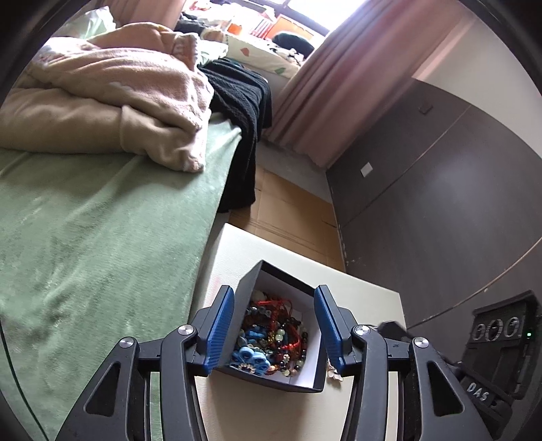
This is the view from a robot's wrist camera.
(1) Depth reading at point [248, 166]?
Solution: Point [248, 166] is at a depth of 67.9 centimeters.
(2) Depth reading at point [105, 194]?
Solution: Point [105, 194] is at a depth of 19.1 centimeters.
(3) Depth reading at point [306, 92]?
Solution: Point [306, 92] is at a depth of 109.1 centimeters.
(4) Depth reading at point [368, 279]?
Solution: Point [368, 279] is at a depth of 90.6 centimeters.
